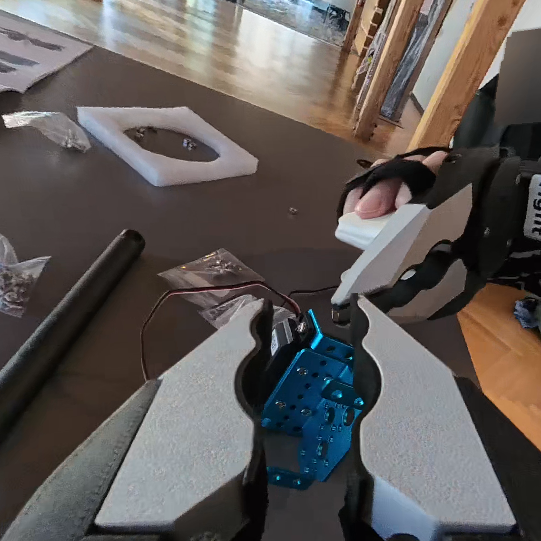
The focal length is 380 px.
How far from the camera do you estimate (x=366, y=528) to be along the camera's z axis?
0.493ft

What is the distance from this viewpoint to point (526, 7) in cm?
438.7

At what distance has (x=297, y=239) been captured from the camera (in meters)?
0.34

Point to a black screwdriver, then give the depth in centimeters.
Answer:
(40, 353), 17.7 centimeters

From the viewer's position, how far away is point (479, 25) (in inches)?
80.48

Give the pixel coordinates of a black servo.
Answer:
[286,349]

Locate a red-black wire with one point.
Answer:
[213, 291]

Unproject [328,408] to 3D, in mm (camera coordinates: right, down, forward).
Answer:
(27, 63, 163)

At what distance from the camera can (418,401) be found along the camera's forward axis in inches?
3.13

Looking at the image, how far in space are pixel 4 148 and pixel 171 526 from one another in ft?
1.14

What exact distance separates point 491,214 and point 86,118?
0.35 m

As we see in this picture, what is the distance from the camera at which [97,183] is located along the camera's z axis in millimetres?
327

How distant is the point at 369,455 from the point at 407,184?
167mm

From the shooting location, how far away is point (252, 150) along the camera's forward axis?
1.543ft

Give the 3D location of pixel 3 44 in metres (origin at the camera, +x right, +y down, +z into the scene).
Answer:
(-0.278, -0.232, 0.498)

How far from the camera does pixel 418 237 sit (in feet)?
0.59

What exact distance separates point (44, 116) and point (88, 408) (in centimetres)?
25.6
